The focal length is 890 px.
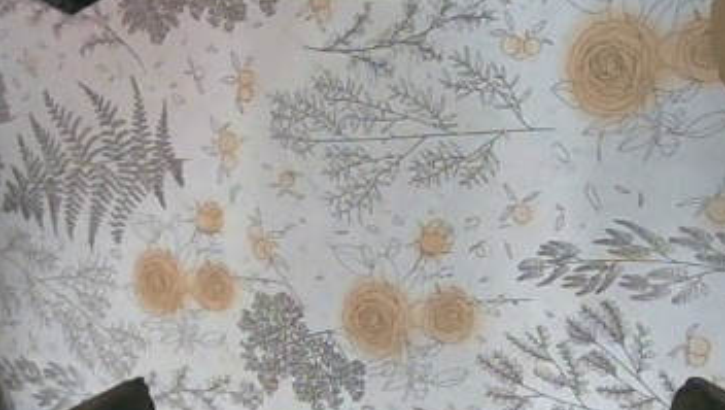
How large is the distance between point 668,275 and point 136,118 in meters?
0.31

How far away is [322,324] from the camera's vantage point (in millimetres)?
478

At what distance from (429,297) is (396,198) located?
5.2 centimetres

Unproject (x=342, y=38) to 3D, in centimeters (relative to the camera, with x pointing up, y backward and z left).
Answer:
(8.3, -45.8, 0.9)

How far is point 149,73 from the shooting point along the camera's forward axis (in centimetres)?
52.4

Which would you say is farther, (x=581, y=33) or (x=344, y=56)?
(x=344, y=56)

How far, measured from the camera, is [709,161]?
0.37 meters

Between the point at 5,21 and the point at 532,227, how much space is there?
0.36 meters

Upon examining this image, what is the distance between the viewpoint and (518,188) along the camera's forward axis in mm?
417

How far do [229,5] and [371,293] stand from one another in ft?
0.56

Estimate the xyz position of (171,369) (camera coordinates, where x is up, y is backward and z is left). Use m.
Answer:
(-0.100, -0.536, 0.114)

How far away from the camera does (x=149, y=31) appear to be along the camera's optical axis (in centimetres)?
52.1

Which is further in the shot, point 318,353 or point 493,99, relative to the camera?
point 318,353

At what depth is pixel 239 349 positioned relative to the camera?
50.9 cm

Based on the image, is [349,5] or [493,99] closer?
[493,99]

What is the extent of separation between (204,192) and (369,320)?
0.405ft

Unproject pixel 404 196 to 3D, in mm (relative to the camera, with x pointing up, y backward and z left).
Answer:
(3, -447, -22)

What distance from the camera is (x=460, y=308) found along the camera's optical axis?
0.44 m

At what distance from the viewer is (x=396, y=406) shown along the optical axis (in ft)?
1.51

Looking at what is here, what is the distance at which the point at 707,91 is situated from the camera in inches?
14.60

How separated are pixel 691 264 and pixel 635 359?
5.0 centimetres
